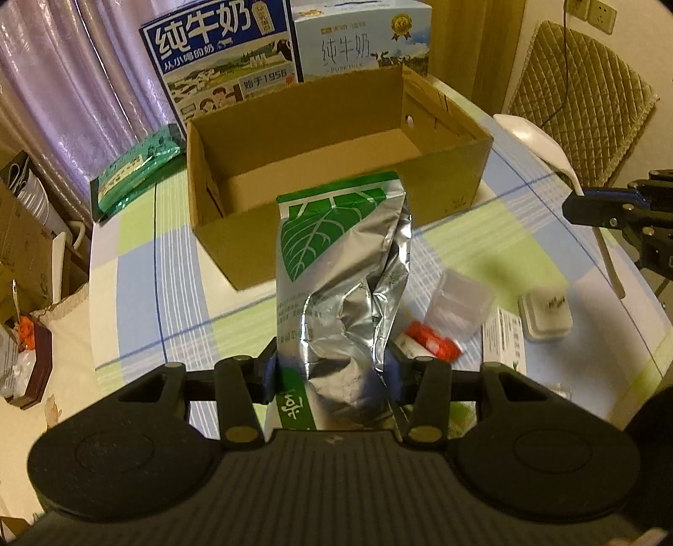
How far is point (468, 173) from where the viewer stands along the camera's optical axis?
1.107 ft

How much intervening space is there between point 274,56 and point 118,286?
17.09 inches

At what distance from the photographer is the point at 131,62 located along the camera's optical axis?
896mm

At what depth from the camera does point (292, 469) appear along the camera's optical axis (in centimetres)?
5.1

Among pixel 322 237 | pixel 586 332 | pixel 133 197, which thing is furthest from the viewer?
pixel 133 197

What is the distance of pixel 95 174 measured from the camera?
1.187 metres

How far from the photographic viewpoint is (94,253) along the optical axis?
0.426 meters

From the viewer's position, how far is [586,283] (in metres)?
0.336

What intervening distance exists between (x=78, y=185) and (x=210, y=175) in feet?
4.511

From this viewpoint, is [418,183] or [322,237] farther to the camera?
[418,183]

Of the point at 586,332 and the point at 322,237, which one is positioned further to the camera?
the point at 586,332

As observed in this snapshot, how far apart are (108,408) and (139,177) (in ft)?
1.759

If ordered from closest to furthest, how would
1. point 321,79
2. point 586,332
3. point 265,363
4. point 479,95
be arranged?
point 265,363 → point 586,332 → point 321,79 → point 479,95

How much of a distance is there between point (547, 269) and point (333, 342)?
0.373m

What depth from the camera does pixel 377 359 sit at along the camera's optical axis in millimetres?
118

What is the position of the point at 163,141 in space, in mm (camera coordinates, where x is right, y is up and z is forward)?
(-310, 232, 475)

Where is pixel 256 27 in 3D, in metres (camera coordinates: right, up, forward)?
(-0.118, 0.366, 0.359)

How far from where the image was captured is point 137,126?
114.0 cm

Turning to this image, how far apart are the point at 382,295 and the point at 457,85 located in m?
0.938

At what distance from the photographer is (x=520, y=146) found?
48.0cm

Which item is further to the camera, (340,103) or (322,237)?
(340,103)

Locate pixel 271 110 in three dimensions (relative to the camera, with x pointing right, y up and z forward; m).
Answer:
(-0.091, 0.227, 0.401)

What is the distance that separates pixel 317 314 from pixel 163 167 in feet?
1.688
